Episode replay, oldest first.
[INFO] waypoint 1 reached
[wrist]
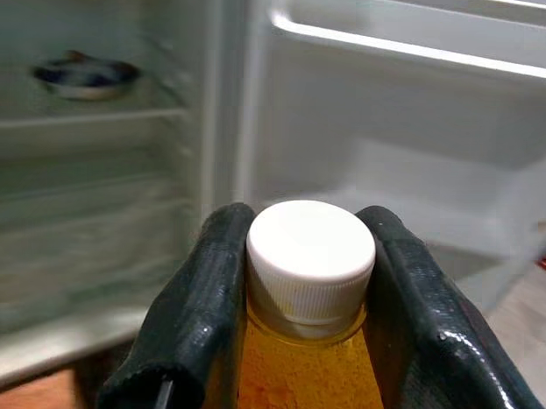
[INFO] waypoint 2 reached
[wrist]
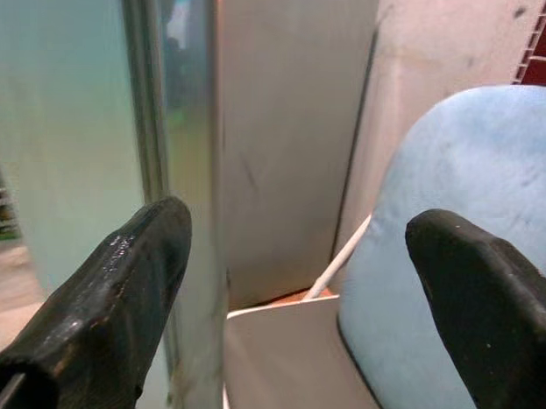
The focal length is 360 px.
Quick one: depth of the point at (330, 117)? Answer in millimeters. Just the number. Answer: 852
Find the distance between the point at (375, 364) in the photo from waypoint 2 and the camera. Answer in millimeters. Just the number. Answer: 489
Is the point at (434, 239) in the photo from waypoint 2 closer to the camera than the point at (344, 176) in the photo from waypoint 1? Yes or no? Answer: yes
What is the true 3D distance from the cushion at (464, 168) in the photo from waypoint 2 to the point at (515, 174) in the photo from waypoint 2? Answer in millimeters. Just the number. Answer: 62
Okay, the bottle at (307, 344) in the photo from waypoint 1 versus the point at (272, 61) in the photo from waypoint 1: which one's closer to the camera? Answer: bottle at (307, 344) in the photo from waypoint 1
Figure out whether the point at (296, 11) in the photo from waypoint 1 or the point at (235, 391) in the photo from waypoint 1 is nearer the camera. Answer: point at (235, 391) in the photo from waypoint 1
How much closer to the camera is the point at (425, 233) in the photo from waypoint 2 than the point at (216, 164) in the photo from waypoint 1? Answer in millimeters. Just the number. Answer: 420
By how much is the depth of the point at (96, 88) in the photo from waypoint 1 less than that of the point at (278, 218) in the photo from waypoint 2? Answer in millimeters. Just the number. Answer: 351
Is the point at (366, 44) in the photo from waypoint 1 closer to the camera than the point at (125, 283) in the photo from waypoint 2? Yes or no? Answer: no
